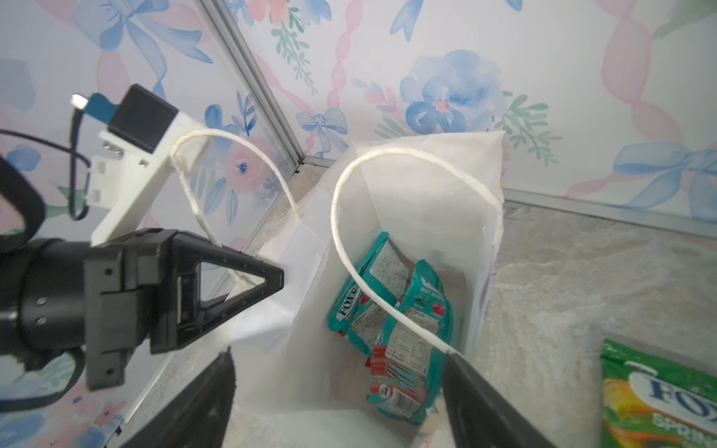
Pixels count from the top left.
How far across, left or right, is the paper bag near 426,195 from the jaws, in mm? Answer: right: 80
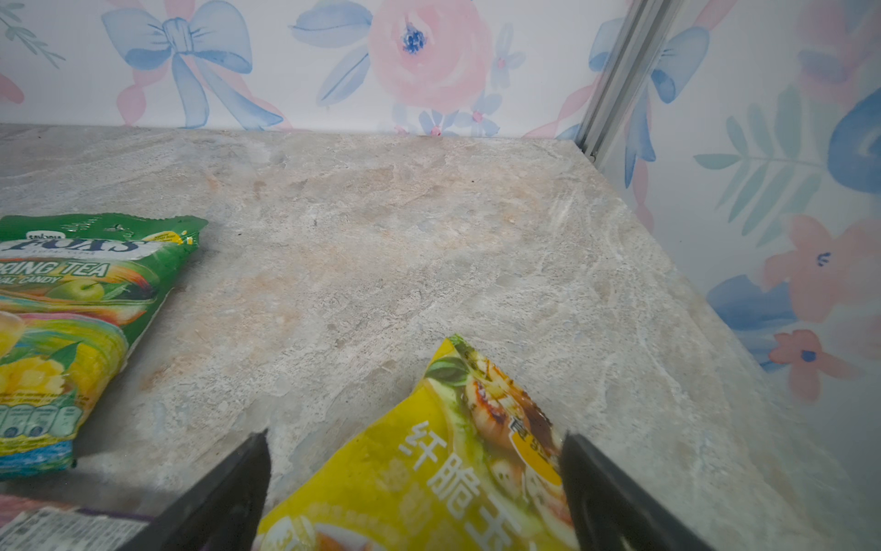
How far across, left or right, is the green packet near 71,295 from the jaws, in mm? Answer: left: 190
